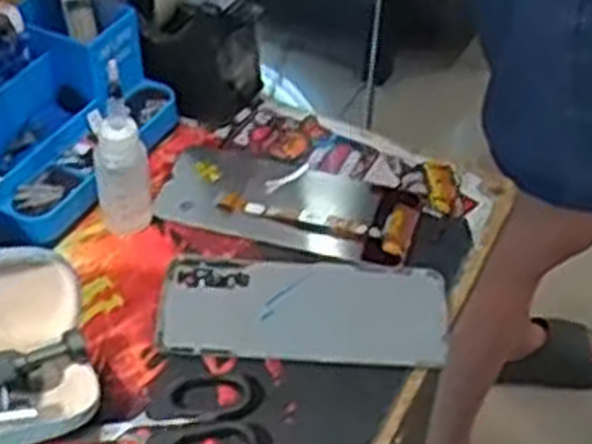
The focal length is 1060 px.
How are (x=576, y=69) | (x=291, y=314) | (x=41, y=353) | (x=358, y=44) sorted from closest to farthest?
(x=41, y=353) → (x=291, y=314) → (x=576, y=69) → (x=358, y=44)

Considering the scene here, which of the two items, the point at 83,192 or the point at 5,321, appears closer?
the point at 5,321

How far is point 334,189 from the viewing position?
0.668 m

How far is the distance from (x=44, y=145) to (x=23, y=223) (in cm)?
5.8

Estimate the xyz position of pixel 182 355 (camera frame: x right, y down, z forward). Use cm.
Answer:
(-6.1, 7.2, 56.9)

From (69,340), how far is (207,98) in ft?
0.758

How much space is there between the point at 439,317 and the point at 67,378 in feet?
0.685

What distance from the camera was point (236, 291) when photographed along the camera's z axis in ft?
1.967

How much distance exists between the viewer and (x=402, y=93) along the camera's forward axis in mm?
2105

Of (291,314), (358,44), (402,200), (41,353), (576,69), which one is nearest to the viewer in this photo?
(41,353)

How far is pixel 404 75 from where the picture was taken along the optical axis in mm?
2081

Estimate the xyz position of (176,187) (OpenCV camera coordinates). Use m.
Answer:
(-0.075, -0.021, 0.666)

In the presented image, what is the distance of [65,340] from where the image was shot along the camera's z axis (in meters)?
0.538

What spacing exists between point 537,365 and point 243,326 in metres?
1.010

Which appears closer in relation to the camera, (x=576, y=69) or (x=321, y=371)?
(x=321, y=371)

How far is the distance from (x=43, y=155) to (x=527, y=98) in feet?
1.237

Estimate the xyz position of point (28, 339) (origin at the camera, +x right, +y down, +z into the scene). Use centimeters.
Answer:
(-14.1, 6.2, 55.5)

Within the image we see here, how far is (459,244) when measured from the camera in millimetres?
638

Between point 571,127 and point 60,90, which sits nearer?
point 60,90

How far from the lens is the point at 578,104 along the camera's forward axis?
80.3 cm

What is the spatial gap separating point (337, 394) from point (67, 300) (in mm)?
150

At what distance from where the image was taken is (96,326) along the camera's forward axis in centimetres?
58.0

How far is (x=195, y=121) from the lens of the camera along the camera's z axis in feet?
2.344
